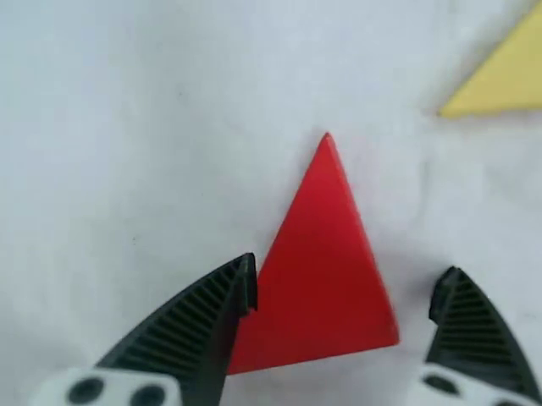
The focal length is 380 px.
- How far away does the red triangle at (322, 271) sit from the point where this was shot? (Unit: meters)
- 0.127m.
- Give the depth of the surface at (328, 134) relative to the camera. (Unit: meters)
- 0.121m.
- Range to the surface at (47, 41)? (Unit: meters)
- 0.154m.
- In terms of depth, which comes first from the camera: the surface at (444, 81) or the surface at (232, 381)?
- The surface at (444, 81).
